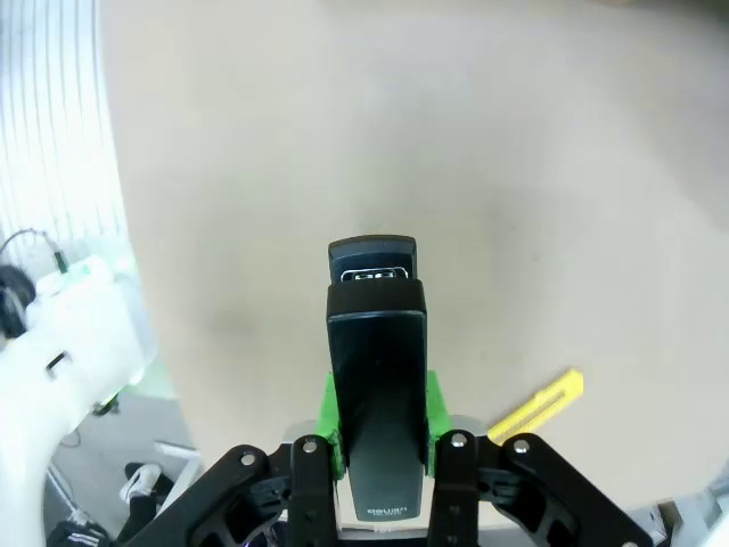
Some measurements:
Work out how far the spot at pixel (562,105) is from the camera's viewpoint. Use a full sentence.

The distance from the camera to the spot at pixel (562,105) is 21.3cm.

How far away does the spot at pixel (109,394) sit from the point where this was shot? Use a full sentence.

The spot at pixel (109,394) sits 40.6cm from the camera.

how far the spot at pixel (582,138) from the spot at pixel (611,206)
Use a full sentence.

Between the spot at pixel (582,138) and the spot at pixel (611,206), the distance is 4.9cm.

